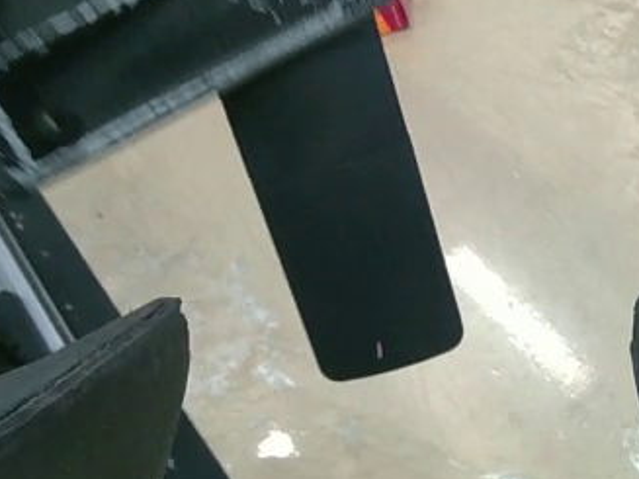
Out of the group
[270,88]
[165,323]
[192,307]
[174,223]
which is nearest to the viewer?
[165,323]

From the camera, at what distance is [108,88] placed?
0.522 ft

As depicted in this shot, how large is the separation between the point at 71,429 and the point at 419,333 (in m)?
0.099

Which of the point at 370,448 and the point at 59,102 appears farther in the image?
the point at 370,448

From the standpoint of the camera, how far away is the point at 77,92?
15.9cm

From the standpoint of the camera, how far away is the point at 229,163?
556 millimetres

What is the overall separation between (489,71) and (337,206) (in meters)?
0.369

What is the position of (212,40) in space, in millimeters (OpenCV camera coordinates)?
(-21, -40, 155)

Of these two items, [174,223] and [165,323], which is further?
[174,223]

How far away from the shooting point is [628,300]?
41.5 cm

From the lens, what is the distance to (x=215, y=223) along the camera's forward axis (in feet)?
1.764

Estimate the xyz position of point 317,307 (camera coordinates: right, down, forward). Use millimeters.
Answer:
(0, 16, 185)

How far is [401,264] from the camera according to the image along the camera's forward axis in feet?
0.592

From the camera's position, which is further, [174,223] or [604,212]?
[174,223]

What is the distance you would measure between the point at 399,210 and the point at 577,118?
33.8 cm

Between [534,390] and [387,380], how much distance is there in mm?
85

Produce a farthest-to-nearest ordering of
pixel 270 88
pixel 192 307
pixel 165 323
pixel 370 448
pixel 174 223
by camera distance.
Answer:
pixel 174 223 → pixel 192 307 → pixel 370 448 → pixel 270 88 → pixel 165 323

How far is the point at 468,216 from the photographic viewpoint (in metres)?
0.473

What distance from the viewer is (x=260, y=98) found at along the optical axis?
16.9 centimetres

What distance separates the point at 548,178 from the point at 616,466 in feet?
0.574

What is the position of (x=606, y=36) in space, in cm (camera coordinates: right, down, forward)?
(19.1, -13.6, 49.1)

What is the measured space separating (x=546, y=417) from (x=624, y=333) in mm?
64

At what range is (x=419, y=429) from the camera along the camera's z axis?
16.90 inches
